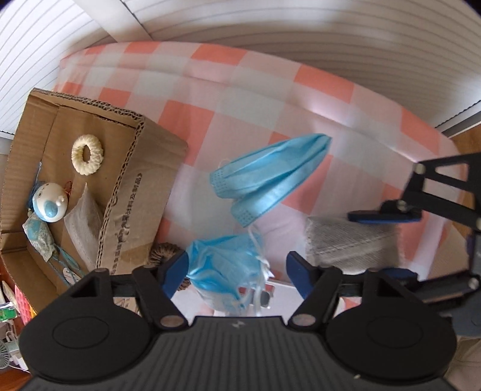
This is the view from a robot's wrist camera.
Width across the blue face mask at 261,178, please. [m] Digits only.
0.034
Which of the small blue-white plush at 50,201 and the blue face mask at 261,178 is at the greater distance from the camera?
small blue-white plush
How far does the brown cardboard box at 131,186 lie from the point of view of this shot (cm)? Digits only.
13.8
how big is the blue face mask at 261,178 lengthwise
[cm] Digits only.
7.0
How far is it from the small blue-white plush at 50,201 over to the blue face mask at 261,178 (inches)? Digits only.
8.7
